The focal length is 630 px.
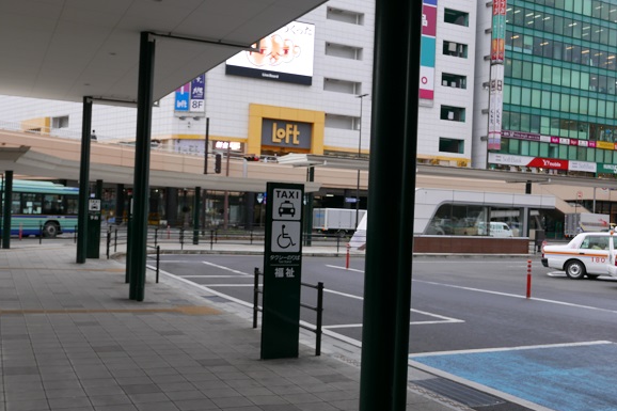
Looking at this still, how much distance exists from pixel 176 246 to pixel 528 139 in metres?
55.9

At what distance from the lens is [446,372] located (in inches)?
339

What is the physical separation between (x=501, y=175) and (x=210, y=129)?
29.7 metres

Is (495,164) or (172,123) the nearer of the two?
(172,123)

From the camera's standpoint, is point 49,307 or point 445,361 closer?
point 445,361

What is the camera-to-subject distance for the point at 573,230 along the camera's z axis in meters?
52.0

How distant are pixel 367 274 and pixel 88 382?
381 cm

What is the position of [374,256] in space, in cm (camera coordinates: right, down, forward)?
(48, 37, 460)

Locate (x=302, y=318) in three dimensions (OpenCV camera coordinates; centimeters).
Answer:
(-12, 225, 1258)

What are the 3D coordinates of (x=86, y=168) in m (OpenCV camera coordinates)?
(-7.48, -1.26, 21.52)

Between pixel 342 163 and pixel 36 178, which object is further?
pixel 36 178

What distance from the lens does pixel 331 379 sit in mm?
7445

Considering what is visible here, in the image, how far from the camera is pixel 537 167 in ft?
253

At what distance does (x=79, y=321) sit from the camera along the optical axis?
34.3ft

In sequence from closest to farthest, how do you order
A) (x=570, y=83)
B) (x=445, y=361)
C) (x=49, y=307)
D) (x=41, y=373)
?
(x=41, y=373)
(x=445, y=361)
(x=49, y=307)
(x=570, y=83)

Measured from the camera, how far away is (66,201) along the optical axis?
36984 millimetres

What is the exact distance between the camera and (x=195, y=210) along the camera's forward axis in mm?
34887

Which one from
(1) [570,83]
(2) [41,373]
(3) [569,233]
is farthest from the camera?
(1) [570,83]

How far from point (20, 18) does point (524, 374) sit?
11.5 meters

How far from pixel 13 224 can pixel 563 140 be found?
65514mm

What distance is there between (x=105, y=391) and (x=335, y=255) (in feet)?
83.5

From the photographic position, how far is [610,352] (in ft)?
33.4

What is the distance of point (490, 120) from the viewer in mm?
72157
